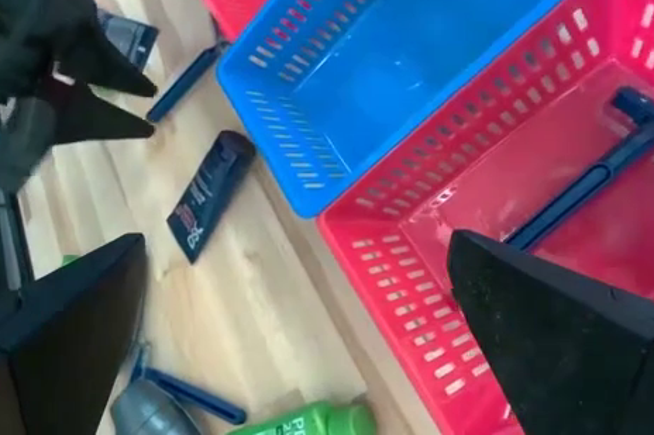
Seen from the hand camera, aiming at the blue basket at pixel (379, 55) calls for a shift up.
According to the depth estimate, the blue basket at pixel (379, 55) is 26 cm from the camera.
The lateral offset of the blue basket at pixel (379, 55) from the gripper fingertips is 6 cm to the right.
